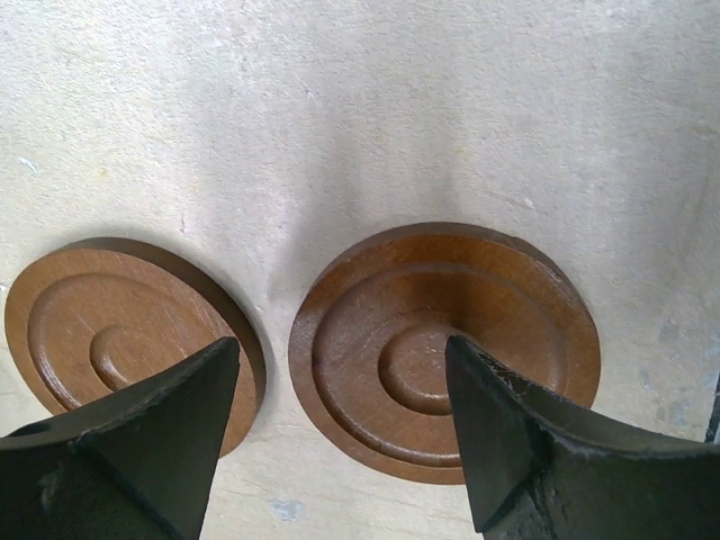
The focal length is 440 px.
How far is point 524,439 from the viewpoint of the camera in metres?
0.077

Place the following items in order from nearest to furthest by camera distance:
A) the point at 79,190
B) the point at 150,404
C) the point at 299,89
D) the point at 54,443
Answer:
the point at 54,443 → the point at 150,404 → the point at 299,89 → the point at 79,190

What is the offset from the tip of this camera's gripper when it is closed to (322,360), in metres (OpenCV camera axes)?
(-0.008, 0.007, 0.014)

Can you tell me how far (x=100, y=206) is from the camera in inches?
6.30

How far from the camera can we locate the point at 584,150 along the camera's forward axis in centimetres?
12.7

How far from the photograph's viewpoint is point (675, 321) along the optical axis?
0.144 m

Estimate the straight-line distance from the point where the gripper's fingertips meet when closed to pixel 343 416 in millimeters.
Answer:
40

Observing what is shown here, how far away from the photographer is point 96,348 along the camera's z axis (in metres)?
0.182

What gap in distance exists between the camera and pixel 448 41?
4.75 inches

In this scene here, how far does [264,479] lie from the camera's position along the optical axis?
0.687 feet

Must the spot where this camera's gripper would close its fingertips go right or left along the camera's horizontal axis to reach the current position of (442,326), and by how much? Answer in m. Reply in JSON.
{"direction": "right", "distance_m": 0.035}

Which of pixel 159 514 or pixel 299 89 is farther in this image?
pixel 299 89

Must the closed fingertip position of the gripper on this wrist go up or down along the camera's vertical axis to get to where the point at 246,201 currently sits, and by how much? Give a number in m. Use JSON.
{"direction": "up", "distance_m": 0.050}

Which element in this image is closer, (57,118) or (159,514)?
(159,514)

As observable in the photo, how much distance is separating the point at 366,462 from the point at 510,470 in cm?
10.8

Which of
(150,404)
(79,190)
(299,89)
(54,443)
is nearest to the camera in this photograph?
(54,443)

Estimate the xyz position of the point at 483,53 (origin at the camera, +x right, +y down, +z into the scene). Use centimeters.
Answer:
(3.3, -6.1, 12.1)

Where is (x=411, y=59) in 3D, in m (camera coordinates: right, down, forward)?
(0.013, -0.061, 0.124)

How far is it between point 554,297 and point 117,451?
12.3cm

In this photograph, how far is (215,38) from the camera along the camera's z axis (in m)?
0.130

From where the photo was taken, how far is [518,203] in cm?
13.6

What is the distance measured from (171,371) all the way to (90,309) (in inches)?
3.45

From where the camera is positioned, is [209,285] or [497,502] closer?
[497,502]

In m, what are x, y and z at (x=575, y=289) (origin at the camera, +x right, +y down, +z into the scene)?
(0.068, 0.005, 0.141)

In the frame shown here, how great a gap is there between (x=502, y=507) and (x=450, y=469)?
0.300 feet

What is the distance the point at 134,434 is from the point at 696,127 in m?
0.157

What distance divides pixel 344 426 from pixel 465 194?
0.102m
